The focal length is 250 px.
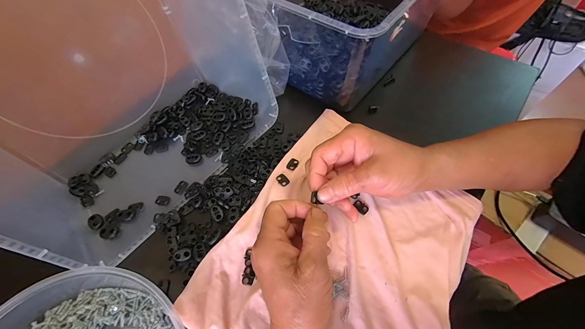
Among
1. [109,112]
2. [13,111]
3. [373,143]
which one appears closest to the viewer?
[373,143]

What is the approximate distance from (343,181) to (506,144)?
179 millimetres

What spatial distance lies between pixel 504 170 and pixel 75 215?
494 mm

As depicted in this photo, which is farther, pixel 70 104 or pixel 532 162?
pixel 70 104

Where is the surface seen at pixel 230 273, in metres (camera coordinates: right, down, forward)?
(-0.066, 0.117, 0.269)

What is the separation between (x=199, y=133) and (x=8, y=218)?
0.224 m

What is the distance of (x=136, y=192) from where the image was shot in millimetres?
331

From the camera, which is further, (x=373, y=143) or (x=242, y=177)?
(x=242, y=177)

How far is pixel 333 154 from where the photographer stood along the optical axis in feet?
0.774

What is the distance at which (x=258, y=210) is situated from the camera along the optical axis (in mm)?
300

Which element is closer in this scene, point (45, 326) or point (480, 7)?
point (45, 326)

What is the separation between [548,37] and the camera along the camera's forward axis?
2.882ft

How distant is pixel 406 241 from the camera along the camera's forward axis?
0.281 metres

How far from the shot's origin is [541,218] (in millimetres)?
538

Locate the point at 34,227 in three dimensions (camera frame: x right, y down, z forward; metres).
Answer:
(-0.295, 0.073, 0.289)

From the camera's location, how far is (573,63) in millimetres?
882

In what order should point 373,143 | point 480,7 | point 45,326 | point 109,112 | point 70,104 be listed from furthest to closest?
point 480,7
point 109,112
point 70,104
point 45,326
point 373,143

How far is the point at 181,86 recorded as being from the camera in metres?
0.399

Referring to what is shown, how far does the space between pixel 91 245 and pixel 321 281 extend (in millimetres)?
277

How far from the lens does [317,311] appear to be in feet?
0.594

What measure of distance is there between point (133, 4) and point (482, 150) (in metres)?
0.430

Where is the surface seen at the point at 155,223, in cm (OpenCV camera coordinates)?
(-16.4, 7.1, 30.4)

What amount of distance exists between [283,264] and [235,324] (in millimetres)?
106
